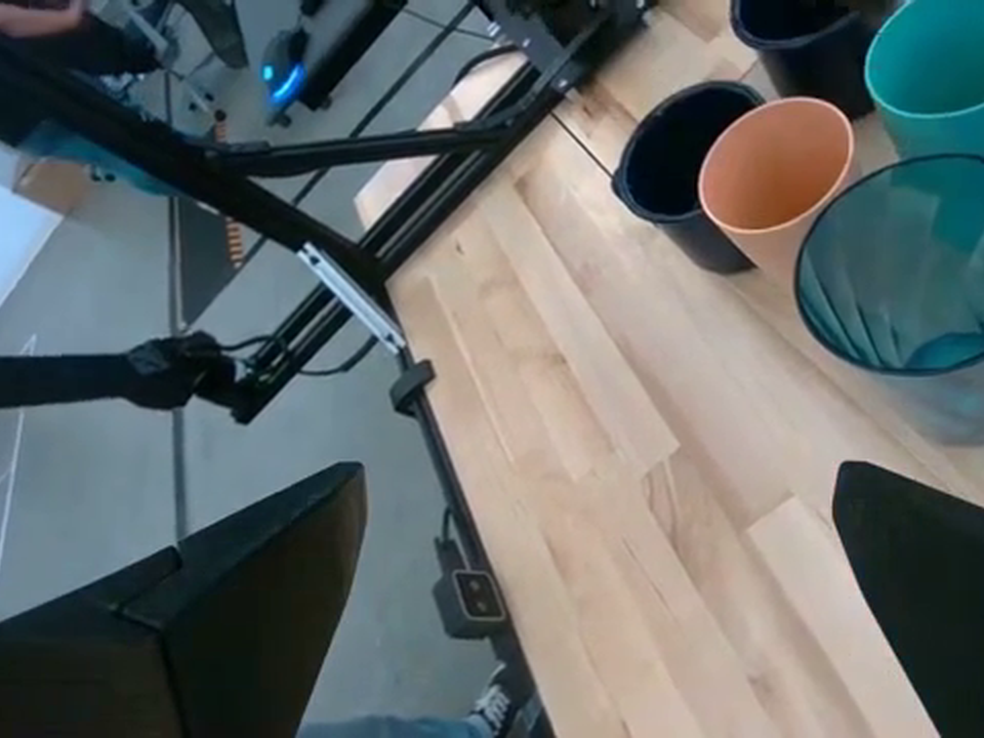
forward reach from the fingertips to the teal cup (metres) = 0.276
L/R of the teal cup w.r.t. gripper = right
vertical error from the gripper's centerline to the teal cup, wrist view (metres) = 0.081 up
